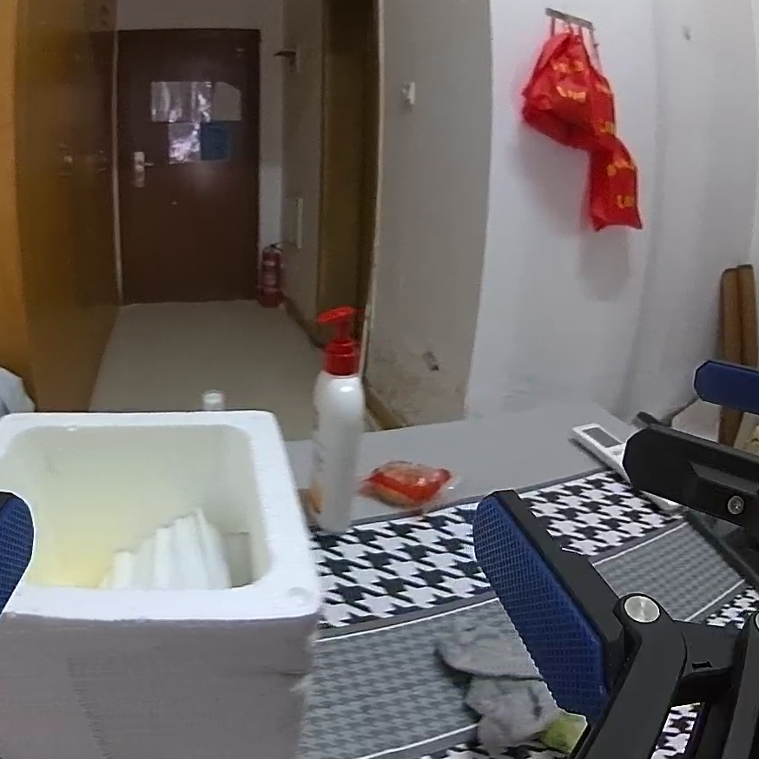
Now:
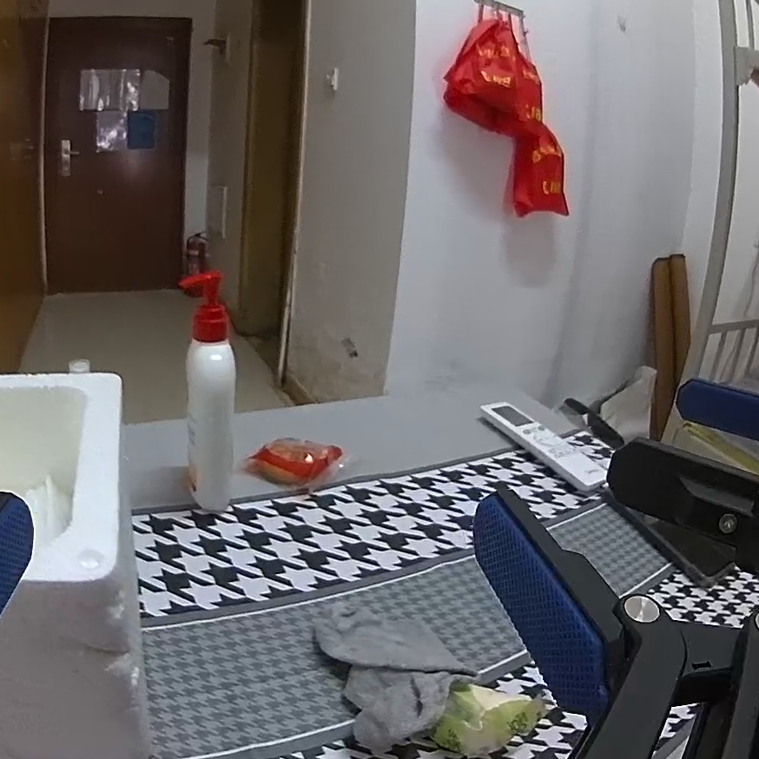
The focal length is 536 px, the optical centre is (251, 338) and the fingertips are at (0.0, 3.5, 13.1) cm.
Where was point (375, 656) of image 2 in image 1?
[494, 666]
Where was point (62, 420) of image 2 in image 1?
[217, 457]
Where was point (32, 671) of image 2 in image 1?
[216, 696]
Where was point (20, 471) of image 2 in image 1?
[171, 503]
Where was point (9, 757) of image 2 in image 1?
out of view
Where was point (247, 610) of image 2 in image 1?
[374, 626]
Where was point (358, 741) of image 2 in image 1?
[480, 743]
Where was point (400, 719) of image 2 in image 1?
[522, 722]
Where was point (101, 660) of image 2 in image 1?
[288, 683]
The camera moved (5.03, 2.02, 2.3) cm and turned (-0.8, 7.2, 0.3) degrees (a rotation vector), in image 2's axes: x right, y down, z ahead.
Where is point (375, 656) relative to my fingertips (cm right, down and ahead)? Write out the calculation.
Same point in image 1: (494, 666)
Lens distortion: too large to triangulate
Depth ~ 27.0 cm
Right of the camera ~ 7.3 cm
Down from the camera ~ 18.8 cm
From the fingertips = (right, down, depth) - fingertips = (7.3, 18.8, 27.0) - (0.0, 3.5, 13.1) = (7.3, 15.3, 13.9) cm
Is that point where the fingertips would close? no
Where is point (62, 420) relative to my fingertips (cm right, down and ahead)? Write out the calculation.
Same point in image 1: (217, 457)
Lens distortion: too large to triangulate
Depth ~ 30.0 cm
Right of the camera ~ -11.2 cm
Down from the camera ~ 4.9 cm
From the fingertips = (right, down, depth) - fingertips = (-11.2, 4.9, 30.0) - (0.0, 3.5, 13.1) = (-11.2, 1.4, 16.9) cm
Is that point where the fingertips would close? no
